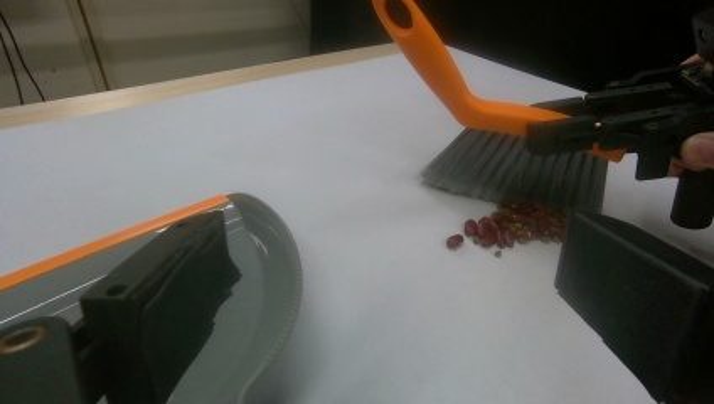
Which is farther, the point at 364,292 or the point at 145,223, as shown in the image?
the point at 145,223

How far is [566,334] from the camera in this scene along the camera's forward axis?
0.204m

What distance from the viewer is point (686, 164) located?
0.228m

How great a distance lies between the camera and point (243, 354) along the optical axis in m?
0.174

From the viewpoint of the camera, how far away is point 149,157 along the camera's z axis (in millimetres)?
296

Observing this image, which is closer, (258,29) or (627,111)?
(627,111)

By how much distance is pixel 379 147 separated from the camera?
0.348 metres

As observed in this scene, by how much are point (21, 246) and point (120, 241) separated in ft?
0.183

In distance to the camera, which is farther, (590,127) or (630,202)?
(630,202)

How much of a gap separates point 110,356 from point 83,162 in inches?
11.41

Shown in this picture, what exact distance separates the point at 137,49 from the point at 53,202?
1312 mm

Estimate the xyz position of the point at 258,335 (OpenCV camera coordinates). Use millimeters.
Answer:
(-49, 66, 181)

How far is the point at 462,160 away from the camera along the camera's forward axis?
1.102ft

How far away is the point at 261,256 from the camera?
8.60 inches

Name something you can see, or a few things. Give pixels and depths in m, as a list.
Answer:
- pan (270,253): 0.215 m

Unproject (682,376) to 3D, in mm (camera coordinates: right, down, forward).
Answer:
(52, 28, 59)

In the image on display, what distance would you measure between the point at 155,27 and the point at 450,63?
1.416m

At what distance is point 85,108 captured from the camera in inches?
15.23
